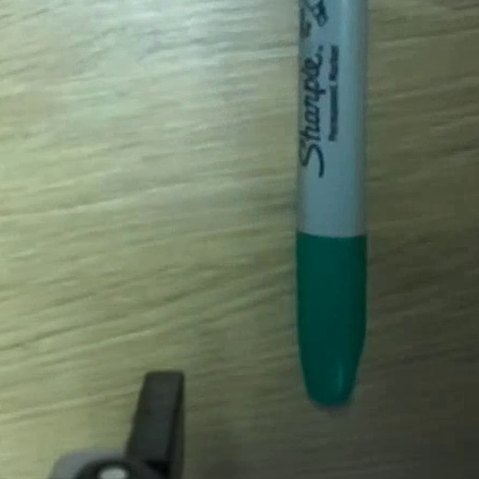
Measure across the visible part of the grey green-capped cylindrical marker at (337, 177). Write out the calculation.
Real size ≈ 1.8 cm
Edge pixels: (297, 177), (365, 177)
Apparent size = 365 - 297 = 68 px
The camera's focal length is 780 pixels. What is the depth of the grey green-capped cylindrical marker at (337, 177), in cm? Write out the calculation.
Distance = focal length * real size / apparent size = 780 * 1.8 / 68 = 20.6 cm
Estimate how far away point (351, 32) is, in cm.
20.4
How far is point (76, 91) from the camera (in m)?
0.22
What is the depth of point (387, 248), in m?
0.23
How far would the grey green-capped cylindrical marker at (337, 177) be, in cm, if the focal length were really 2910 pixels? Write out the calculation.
Distance = focal length * real size / apparent size = 2910 * 1.8 / 68 = 77.0 cm
